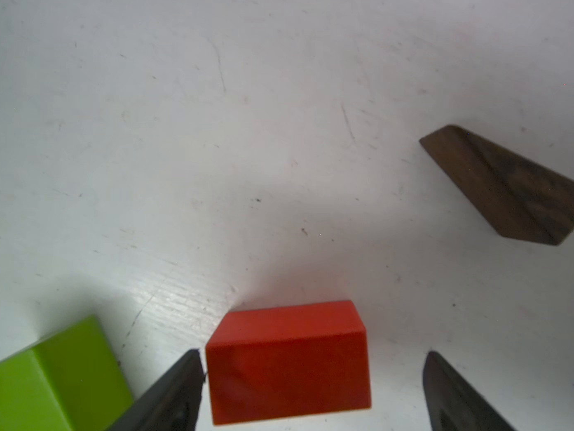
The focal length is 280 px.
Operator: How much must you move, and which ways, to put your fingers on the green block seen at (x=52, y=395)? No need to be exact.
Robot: left by 9 cm, then down by 2 cm, then back by 0 cm
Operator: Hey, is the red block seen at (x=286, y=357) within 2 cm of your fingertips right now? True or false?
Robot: true
